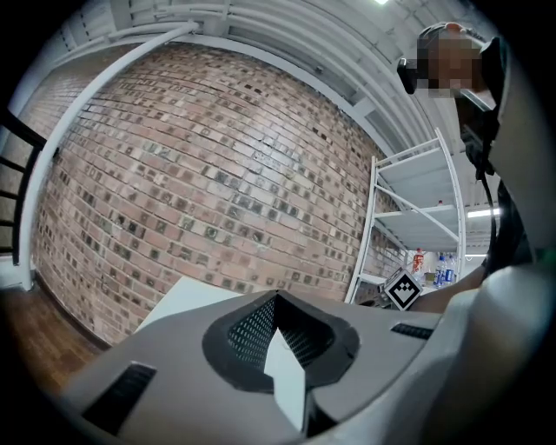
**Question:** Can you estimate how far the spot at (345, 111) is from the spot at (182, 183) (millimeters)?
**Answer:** 1509 mm.

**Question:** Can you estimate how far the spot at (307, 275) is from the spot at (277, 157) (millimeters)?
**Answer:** 663 mm.

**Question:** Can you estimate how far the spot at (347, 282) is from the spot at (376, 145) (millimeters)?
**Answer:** 1477 mm.

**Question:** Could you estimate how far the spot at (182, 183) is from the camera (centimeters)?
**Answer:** 51.2 cm.

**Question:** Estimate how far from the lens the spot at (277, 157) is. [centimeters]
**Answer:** 69.5 cm.

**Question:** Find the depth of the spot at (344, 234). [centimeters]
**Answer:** 78.7 cm.

